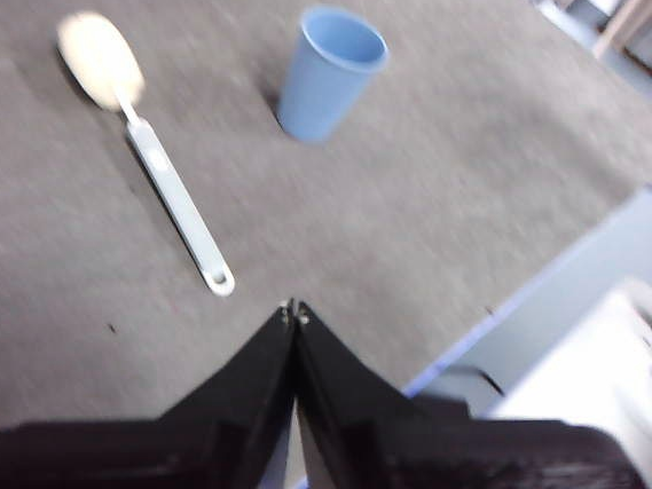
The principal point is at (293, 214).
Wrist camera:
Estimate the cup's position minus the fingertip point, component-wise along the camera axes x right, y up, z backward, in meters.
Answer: (0.018, 0.140, -0.327)
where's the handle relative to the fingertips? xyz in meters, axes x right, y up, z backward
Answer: (-0.056, -0.019, -0.255)
